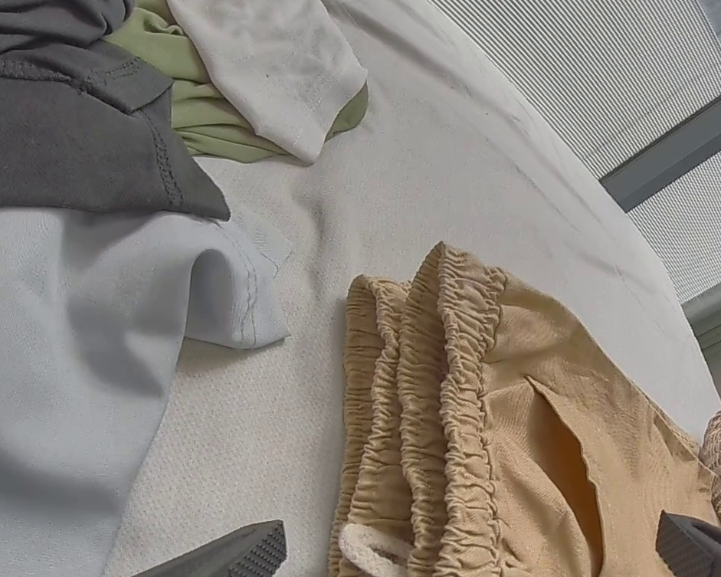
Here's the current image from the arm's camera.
Question: Which has the larger depth value, the point at [126, 380] or the point at [548, 266]?
Answer: point at [548, 266]

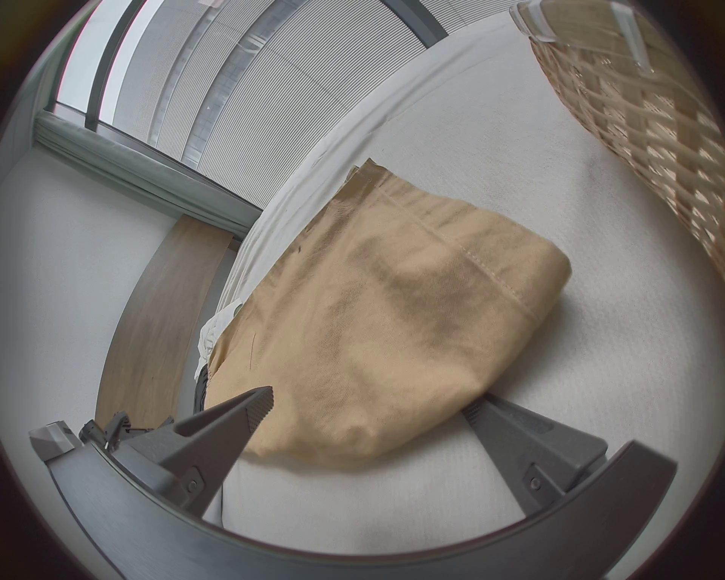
Question: Which has the larger depth value, the point at [337, 119] or the point at [438, 178]?
Answer: point at [337, 119]

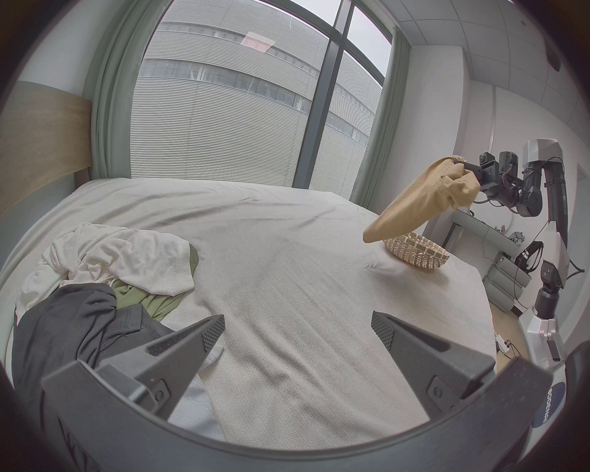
Question: Which has the larger depth value, the point at [201, 127] or the point at [400, 323]?
Answer: point at [201, 127]

